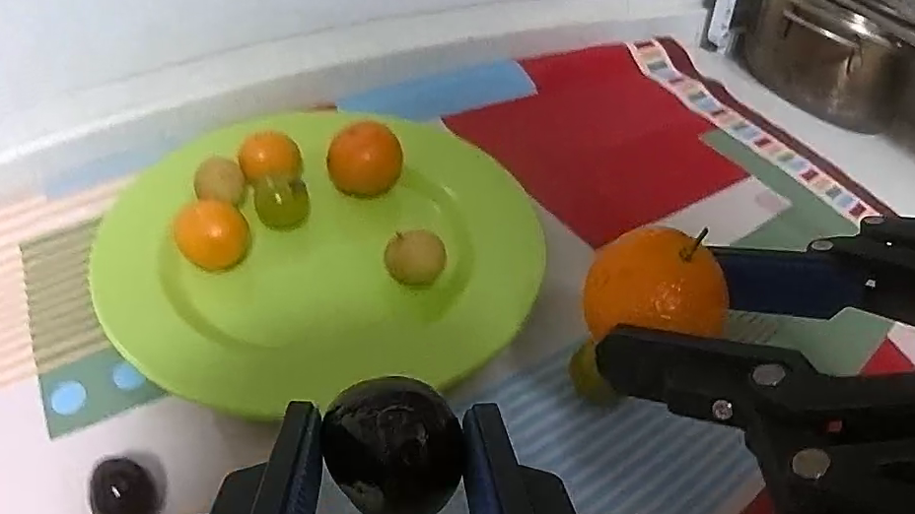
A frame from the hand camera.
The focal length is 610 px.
<question>If something is placed just right of the green tomato located at x=280, y=200 in the picture, is it on the side of the green tomato located at x=280, y=200 that faces the large orange located at x=658, y=280? Answer in JSON.</question>
<answer>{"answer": "yes"}</answer>
<question>If crop_x is updated from the dark wrinkled fruit located at x=389, y=435's center x to the large orange located at x=658, y=280's center x, does the crop move toward the left or right? Answer in JSON.</question>
<answer>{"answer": "right"}</answer>
